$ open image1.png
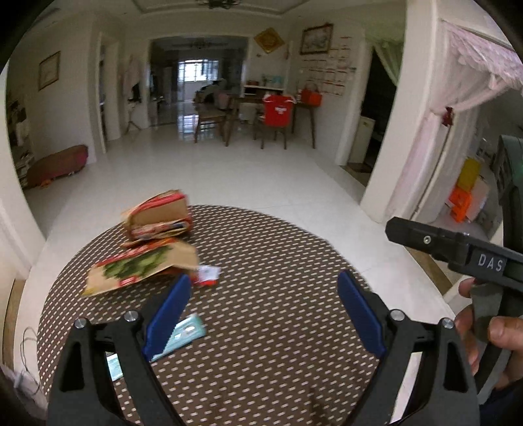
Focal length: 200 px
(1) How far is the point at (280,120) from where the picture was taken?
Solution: Roughly 252.2 centimeters.
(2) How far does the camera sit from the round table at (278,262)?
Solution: Roughly 31.7 centimeters.
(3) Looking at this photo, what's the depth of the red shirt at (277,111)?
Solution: Roughly 241.2 centimeters.
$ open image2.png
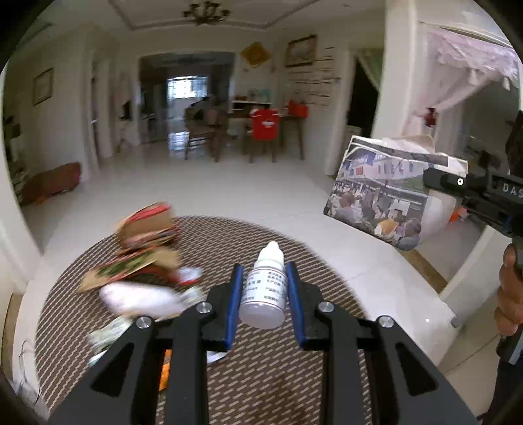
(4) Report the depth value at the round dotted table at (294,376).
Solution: Roughly 18.2 centimeters.
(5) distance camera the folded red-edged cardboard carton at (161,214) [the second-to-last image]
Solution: Roughly 26.9 centimeters.
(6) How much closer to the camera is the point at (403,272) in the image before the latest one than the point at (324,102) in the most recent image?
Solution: 122.7 centimeters.
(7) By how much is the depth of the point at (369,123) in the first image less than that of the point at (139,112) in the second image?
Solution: 77.2 centimeters.
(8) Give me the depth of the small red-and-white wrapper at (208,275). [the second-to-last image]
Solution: Roughly 27.2 centimeters.
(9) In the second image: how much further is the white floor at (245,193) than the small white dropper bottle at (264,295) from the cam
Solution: Roughly 195.8 centimeters.
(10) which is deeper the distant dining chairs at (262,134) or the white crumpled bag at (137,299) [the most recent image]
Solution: The distant dining chairs.
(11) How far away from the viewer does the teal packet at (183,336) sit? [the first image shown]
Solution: Roughly 19.7 centimeters.
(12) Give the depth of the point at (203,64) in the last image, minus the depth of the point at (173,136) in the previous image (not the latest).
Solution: 54.1 centimeters.
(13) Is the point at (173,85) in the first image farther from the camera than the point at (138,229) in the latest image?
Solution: Yes.
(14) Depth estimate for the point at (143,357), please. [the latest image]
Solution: Roughly 4.8 centimeters.
